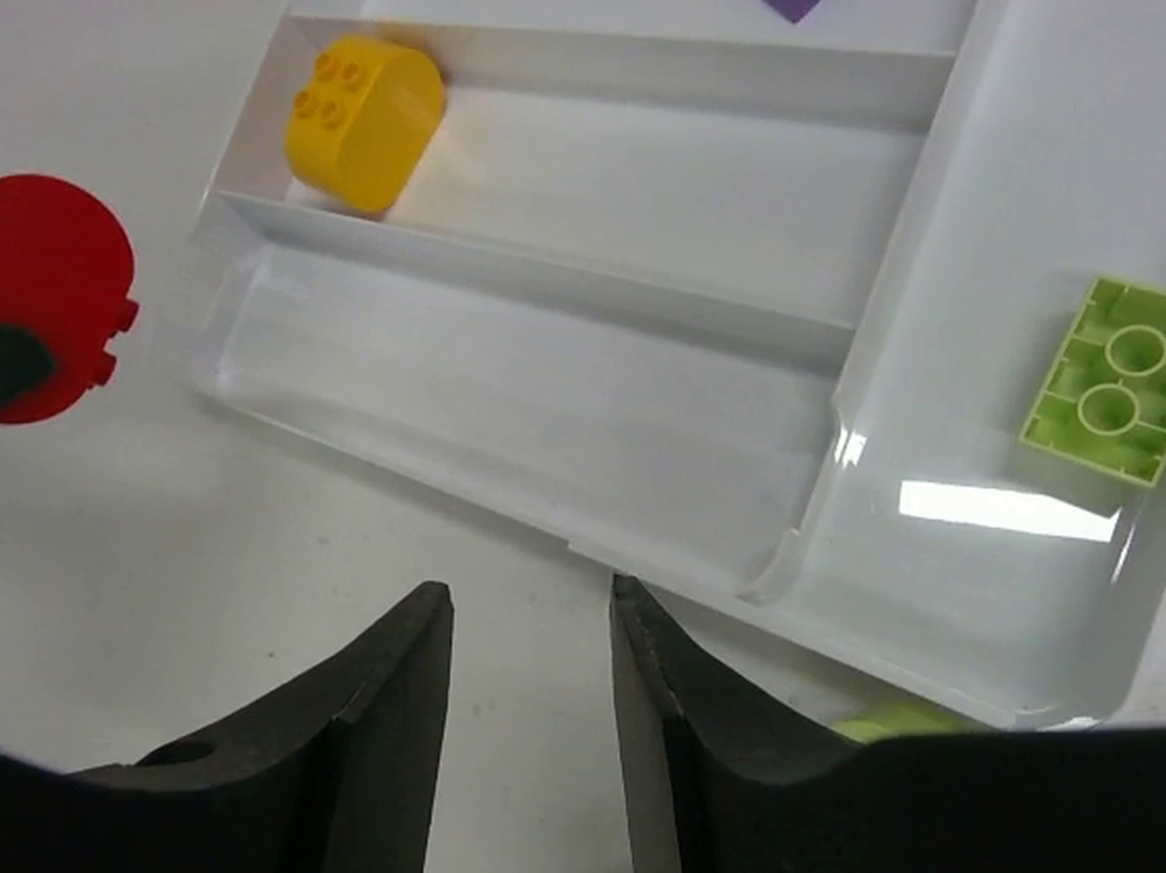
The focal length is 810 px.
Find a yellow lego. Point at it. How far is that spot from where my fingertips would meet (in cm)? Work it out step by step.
Where the fingertips would meet: pixel (529, 597), depth ≈ 14.9 cm
Yellow lego: pixel (365, 117), depth ≈ 29.6 cm
Ahead = object depth - fingertip depth = 29.6 - 14.9 = 14.7 cm
Right of the fingertips ≈ -6.6 cm
Down from the fingertips ≈ -15.7 cm
Distance = √(ahead² + right² + down²) = √(14.7² + (-6.6)² + (-15.7)²) = 22.5 cm
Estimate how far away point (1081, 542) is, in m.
0.212
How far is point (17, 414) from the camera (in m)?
0.195
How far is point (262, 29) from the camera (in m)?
0.385
